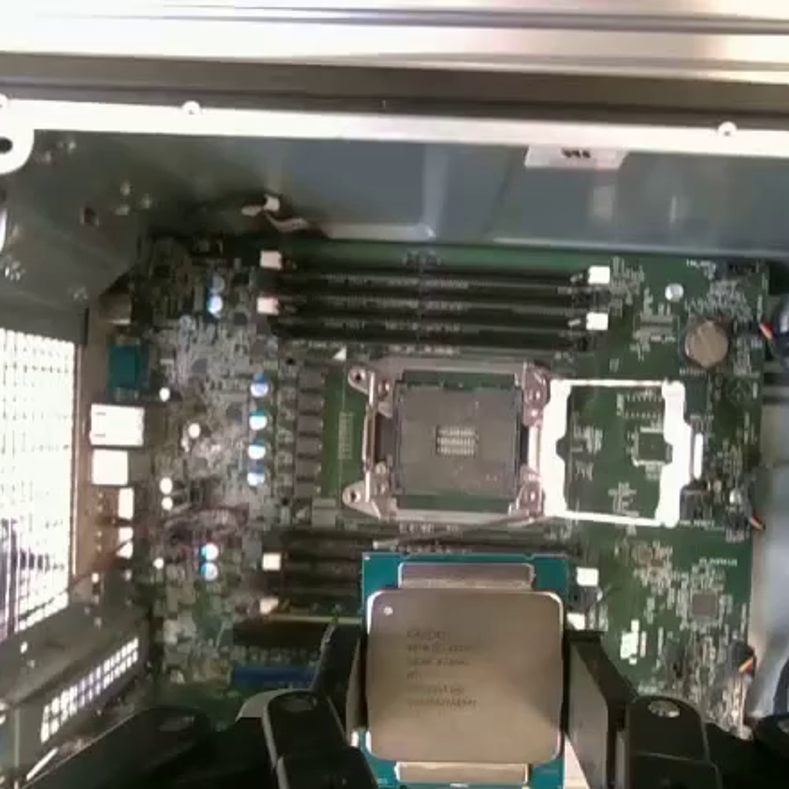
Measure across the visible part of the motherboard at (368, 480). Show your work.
Physical size ≈ 28.2 cm
Edge pixels: (149, 476), (746, 487)
Size in the image = √((746 - 149)² + (487 - 476)²) = 597 px
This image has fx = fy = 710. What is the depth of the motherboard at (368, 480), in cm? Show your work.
Distance = focal length × physical size / size in the image = 710 × 28.2 / 597 = 33.5 cm
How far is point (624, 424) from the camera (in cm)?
33.4
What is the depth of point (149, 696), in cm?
33.8
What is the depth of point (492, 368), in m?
0.33
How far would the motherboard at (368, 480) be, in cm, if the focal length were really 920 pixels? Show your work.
Distance = focal length × physical size / size in the image = 920 × 28.2 / 597 = 43.5 cm
